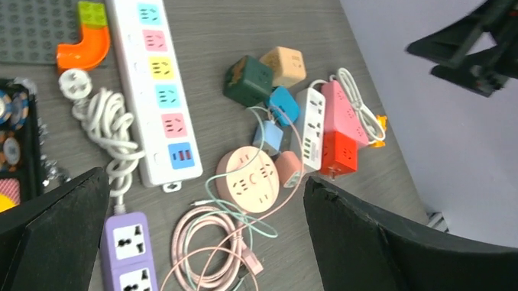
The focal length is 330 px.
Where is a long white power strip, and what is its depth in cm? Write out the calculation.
Pixel: (153, 77)
Edge pixels: (120, 75), (177, 63)
Size in the image = sqrt((177 - 120)^2 + (75 - 63)^2) = 58 px
True size: about 8.3 cm
Depth = focal length * true size / size in the image = 330 * 8.3 / 58 = 47.2 cm
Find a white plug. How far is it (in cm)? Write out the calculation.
Pixel: (76, 83)
Edge pixels: (60, 90), (90, 78)
Size in the image = sqrt((90 - 60)^2 + (90 - 78)^2) = 32 px
True size: about 3.5 cm
Depth = focal length * true size / size in the image = 330 * 3.5 / 32 = 36.1 cm
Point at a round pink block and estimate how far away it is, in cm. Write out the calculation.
Pixel: (247, 179)
Edge pixels: (218, 162), (278, 194)
Size in the image = sqrt((278 - 218)^2 + (194 - 162)^2) = 68 px
True size: about 10.8 cm
Depth = focal length * true size / size in the image = 330 * 10.8 / 68 = 52.4 cm
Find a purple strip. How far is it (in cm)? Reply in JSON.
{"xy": [130, 272], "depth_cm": 36.3}
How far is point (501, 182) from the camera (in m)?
0.714
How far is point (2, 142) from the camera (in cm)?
32.1
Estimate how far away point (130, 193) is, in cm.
41.8
